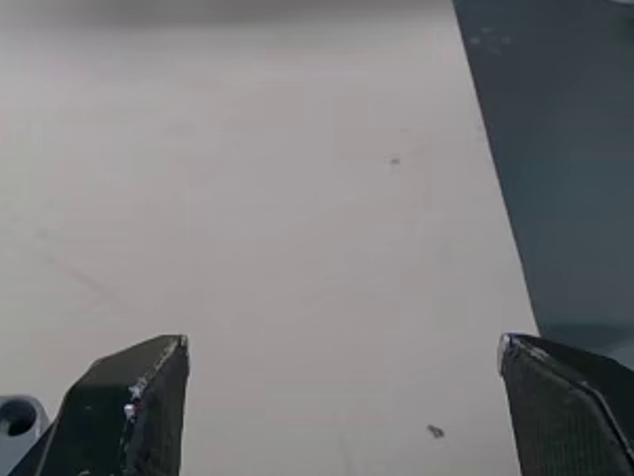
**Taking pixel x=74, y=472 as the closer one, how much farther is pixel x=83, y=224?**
About 17.2 centimeters.

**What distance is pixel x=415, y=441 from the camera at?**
About 20.4 centimeters.

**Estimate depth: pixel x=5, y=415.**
About 13.4 centimeters.

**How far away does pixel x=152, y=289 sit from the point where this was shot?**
About 22.6 centimeters.

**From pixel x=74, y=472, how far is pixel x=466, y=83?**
About 25.3 centimeters.

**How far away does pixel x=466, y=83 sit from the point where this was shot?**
About 29.7 centimeters.

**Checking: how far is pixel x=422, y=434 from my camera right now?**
About 20.6 centimeters.

